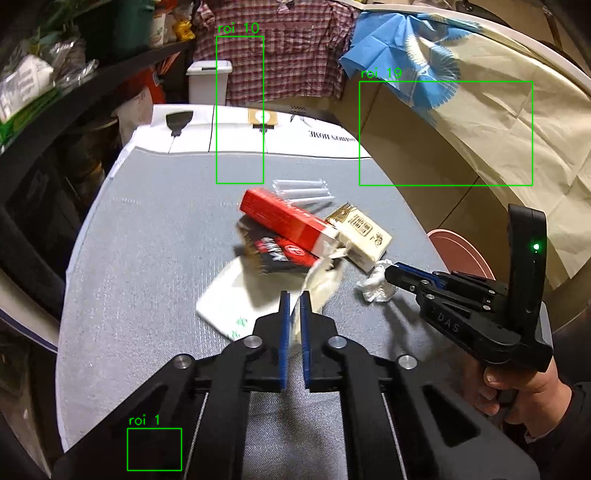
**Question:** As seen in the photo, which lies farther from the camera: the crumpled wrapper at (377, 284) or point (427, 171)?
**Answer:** Point (427, 171)

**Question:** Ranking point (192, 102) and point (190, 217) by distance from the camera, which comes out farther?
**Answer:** Point (192, 102)

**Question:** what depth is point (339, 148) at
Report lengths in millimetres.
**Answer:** 413 mm

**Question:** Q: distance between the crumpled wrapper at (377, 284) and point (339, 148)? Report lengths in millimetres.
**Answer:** 299 mm

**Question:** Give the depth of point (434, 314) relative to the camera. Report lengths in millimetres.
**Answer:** 134 mm

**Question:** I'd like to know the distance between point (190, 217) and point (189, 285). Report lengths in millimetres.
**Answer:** 85 mm

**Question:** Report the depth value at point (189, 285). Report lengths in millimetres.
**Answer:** 190 mm

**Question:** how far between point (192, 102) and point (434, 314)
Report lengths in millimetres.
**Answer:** 1079 mm

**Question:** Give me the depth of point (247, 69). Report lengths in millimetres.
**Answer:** 893 mm

